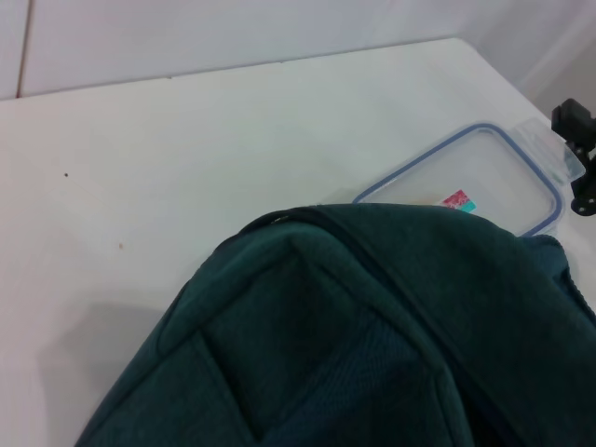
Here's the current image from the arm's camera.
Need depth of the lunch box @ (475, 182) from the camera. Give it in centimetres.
57.5

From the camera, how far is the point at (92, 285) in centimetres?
31.6

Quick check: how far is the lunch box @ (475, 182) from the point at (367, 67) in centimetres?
17.1

